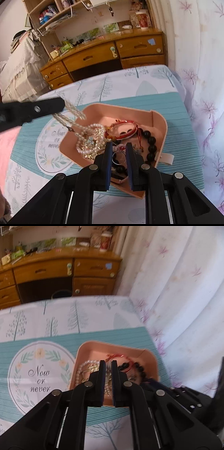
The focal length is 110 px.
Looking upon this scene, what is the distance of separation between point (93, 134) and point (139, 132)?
0.339 ft

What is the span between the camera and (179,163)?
0.144 metres

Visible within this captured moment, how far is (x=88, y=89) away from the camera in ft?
1.250

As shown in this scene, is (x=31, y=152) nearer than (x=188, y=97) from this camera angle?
Yes

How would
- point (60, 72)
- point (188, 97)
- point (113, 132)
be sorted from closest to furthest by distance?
point (113, 132)
point (188, 97)
point (60, 72)

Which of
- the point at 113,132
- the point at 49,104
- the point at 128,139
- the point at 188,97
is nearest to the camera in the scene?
the point at 49,104

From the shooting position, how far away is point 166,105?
233 millimetres

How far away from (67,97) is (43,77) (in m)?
0.891

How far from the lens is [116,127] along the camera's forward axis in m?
0.234

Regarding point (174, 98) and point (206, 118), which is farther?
point (206, 118)

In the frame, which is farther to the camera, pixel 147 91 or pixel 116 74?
pixel 116 74

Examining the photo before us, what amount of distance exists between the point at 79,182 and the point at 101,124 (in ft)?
0.650

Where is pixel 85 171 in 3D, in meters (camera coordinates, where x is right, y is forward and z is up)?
(-0.020, 0.070, -0.043)

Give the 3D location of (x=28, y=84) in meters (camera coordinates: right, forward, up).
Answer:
(-0.965, 0.961, 0.332)

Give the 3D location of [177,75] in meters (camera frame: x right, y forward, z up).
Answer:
(0.300, 0.420, 0.174)

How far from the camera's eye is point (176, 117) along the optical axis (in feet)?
0.666

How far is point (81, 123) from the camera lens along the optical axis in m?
0.237

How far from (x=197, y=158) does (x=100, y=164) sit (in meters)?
0.172

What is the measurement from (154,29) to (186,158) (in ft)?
2.992

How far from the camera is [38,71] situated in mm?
1008

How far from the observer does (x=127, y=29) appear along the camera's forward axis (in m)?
0.907

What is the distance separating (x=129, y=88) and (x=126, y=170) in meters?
0.227

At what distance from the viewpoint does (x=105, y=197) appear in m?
0.146
